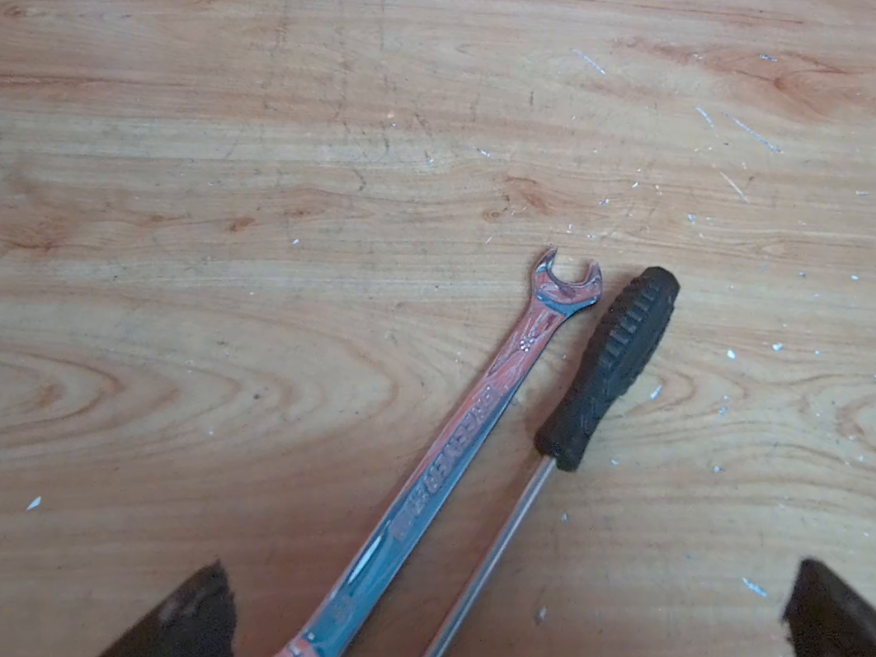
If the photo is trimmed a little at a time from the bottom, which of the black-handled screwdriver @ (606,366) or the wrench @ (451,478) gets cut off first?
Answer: The wrench.
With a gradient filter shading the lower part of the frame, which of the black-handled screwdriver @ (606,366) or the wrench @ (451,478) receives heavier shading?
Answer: The wrench.
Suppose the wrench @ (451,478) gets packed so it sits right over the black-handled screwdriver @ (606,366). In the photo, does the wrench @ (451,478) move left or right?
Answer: Right.
